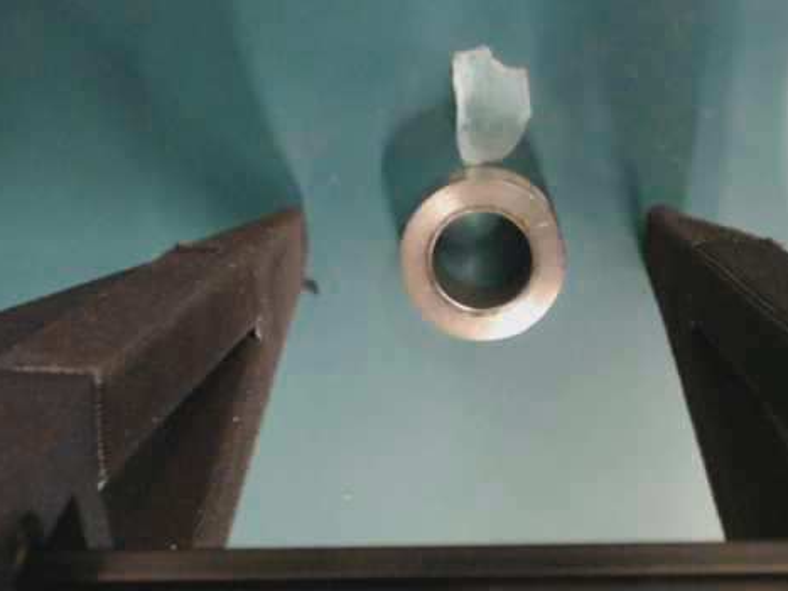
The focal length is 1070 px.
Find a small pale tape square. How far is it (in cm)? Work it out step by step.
Location: (491, 103)
Edge pixels: (487, 45), (496, 161)
Apparent size = √((496 − 487)² + (161 − 45)²) = 116 px
Physical size ≈ 1.8 cm
Distance = focal length × physical size / apparent size = 1070 × 1.8 / 116 = 16.6 cm
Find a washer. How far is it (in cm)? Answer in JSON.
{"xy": [483, 252], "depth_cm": 17.3}
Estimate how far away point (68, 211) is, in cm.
17.0
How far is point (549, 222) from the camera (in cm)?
16.1
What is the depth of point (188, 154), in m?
0.168
